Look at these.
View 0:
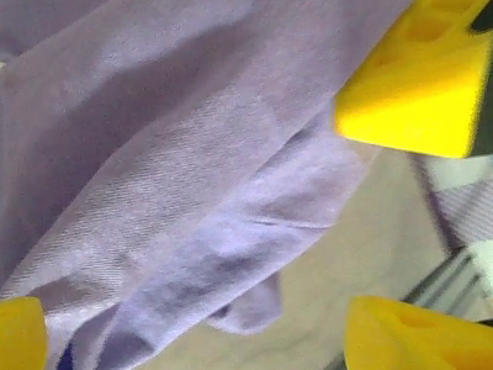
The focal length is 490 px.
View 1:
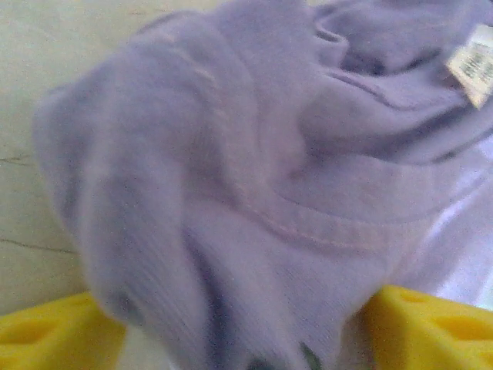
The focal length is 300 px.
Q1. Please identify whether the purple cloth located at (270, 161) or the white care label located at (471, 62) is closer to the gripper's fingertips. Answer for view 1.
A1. The purple cloth

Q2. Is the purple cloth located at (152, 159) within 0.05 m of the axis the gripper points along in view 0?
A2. Yes

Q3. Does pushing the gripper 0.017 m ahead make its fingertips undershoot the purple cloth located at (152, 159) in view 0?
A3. Yes

